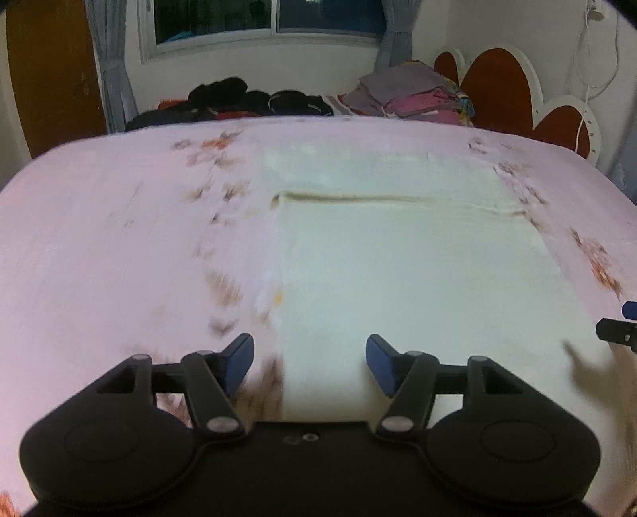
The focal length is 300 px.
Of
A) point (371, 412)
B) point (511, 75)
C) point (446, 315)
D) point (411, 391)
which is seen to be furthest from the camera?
point (511, 75)

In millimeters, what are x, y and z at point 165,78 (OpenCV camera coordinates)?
(-963, -1254, 1466)

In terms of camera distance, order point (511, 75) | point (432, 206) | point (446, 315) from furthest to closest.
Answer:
point (511, 75)
point (432, 206)
point (446, 315)

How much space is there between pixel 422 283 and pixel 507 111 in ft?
4.925

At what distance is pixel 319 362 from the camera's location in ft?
0.704

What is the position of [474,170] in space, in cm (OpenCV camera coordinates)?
(29.6, -18.2, 46.0)

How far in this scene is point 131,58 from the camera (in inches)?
50.32

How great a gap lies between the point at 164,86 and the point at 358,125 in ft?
5.547

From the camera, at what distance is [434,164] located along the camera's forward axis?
0.456m

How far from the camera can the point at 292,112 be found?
1196 millimetres

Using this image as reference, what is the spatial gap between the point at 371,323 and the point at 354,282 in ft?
0.150

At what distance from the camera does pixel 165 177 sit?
39.1 centimetres

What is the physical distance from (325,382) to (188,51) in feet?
6.790

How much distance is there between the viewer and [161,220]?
323 millimetres

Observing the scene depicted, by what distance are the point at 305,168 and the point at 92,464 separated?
1.376ft

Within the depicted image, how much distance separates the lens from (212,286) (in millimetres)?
259

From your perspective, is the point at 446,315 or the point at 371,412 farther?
the point at 446,315

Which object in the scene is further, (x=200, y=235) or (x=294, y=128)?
(x=294, y=128)

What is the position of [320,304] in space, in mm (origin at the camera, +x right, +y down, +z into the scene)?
(7, 30, 252)

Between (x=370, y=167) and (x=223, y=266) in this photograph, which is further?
(x=370, y=167)

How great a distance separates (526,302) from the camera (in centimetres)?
25.8

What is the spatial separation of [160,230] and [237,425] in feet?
1.011

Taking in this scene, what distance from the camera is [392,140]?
51.3 cm
